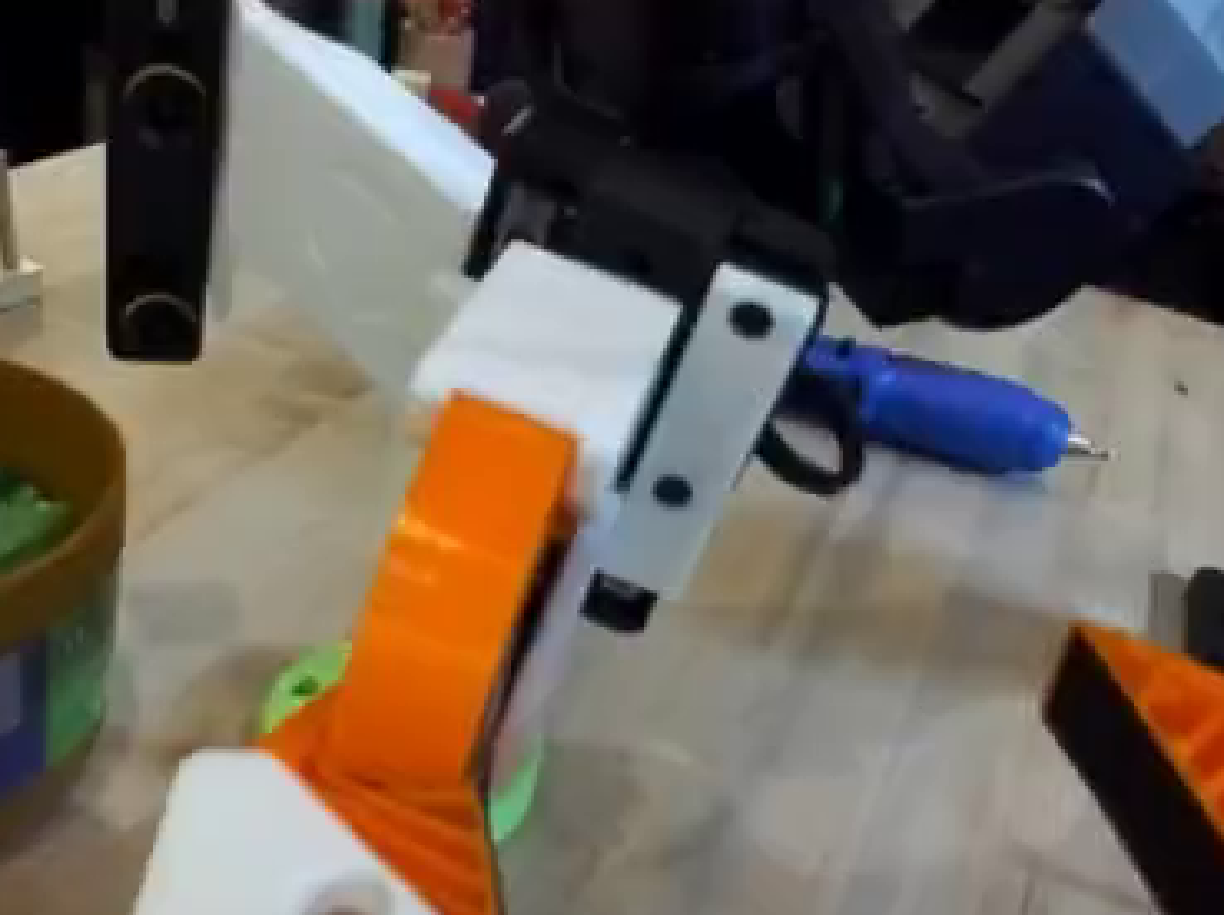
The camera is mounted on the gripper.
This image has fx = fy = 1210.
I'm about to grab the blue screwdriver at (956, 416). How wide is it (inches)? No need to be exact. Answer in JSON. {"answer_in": 2}
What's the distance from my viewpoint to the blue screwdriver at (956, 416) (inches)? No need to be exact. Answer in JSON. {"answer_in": 24}
